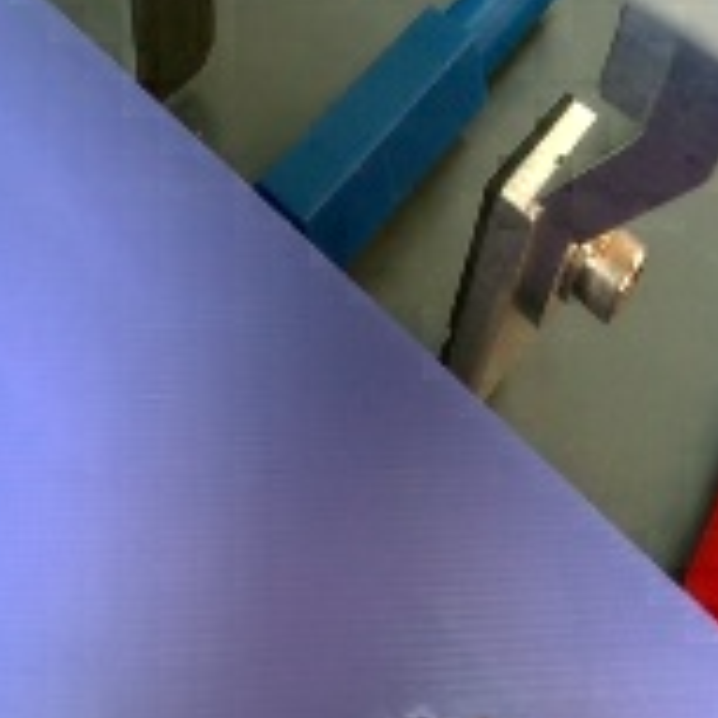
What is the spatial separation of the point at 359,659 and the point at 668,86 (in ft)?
0.216

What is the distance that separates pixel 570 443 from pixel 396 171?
5.0 cm

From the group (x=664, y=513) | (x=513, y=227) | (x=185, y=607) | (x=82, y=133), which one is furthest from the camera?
(x=664, y=513)

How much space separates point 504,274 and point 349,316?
0.043m

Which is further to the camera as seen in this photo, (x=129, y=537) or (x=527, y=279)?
(x=527, y=279)

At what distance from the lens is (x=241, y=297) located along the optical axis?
0.079 m

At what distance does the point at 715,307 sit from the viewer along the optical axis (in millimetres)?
158

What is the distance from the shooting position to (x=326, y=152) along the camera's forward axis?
13.8cm

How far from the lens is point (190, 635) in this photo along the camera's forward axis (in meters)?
0.063

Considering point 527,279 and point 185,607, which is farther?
point 527,279

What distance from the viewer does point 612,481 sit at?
138 mm

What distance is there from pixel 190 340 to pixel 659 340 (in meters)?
0.108

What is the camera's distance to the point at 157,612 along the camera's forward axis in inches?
2.49

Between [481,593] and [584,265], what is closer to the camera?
[481,593]

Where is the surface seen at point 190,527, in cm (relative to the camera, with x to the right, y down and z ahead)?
(-1.6, 1.2, 6.7)

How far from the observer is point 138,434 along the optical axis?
7.0 centimetres

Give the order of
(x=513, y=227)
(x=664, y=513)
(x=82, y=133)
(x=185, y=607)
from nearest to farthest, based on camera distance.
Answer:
1. (x=185, y=607)
2. (x=82, y=133)
3. (x=513, y=227)
4. (x=664, y=513)

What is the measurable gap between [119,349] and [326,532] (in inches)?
1.02

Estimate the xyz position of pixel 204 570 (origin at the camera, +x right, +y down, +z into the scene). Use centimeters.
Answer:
(-1.4, 1.4, 6.6)

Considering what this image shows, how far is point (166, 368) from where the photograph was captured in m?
0.074

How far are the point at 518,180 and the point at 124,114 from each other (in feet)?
0.185

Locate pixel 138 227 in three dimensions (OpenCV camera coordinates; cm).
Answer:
(-2.5, -1.1, 8.1)

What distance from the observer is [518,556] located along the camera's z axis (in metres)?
0.070
